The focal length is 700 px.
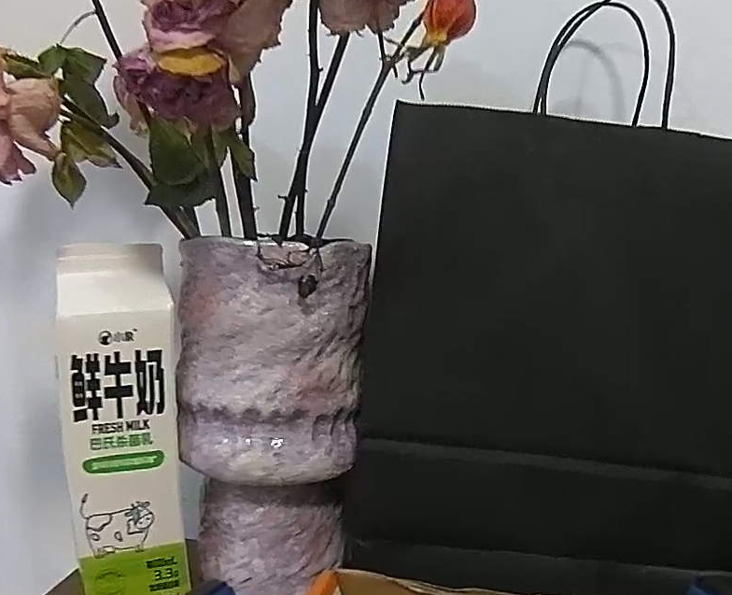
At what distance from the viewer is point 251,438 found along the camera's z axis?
410 millimetres

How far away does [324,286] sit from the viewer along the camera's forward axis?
41.6 centimetres

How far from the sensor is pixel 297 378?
0.409m

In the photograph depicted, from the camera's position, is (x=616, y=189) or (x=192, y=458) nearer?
(x=616, y=189)

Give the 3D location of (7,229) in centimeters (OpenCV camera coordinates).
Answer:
(-33.4, -7.4, 59.0)

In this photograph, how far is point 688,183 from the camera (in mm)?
365

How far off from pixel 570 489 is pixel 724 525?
0.331 ft

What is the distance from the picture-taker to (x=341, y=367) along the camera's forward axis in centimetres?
43.0

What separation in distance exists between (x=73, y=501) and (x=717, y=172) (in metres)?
0.427

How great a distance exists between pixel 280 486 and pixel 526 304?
0.190m

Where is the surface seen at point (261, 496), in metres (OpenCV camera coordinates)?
(-0.068, 0.124, 0.429)

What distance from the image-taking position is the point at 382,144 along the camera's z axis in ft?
1.689

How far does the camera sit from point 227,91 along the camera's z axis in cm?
34.2

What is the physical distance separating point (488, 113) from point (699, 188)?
129mm

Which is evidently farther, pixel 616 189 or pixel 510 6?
pixel 510 6

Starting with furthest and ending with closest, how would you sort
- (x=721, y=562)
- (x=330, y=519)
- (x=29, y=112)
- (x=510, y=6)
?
(x=510, y=6) → (x=330, y=519) → (x=721, y=562) → (x=29, y=112)

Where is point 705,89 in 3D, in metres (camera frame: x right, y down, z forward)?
(0.246, -0.166, 0.465)

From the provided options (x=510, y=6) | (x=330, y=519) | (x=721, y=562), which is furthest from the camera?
(x=510, y=6)

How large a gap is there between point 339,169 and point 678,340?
275 mm

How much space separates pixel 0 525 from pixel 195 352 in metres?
0.383

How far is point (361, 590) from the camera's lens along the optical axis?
13.60 inches

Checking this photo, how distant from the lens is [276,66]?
0.529m

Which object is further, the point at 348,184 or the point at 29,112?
the point at 348,184
